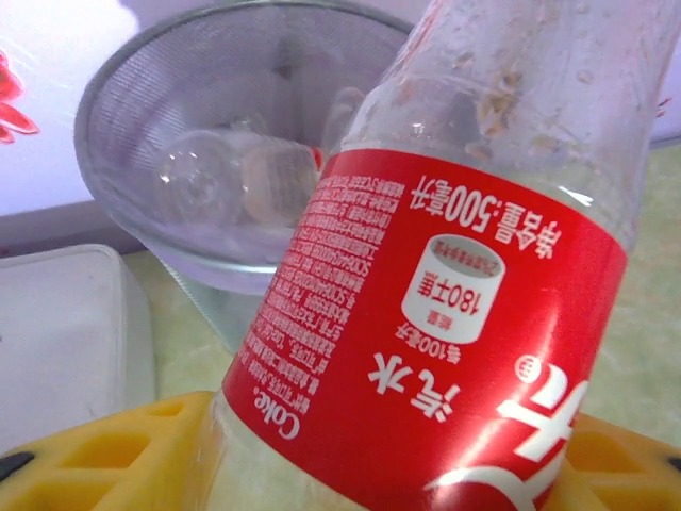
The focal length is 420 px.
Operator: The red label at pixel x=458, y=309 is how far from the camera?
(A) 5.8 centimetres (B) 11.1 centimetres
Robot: A
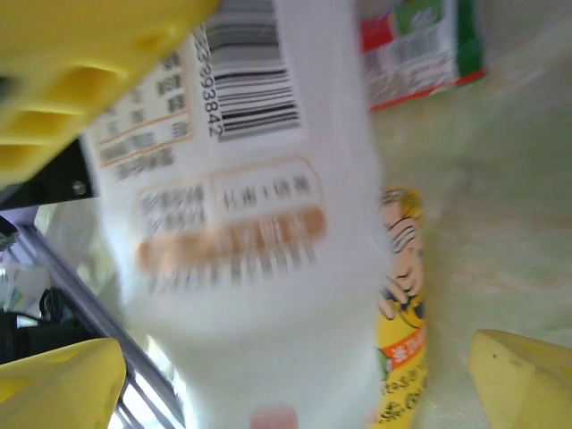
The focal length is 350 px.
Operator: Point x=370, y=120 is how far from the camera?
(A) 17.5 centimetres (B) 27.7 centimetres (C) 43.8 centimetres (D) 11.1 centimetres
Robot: B
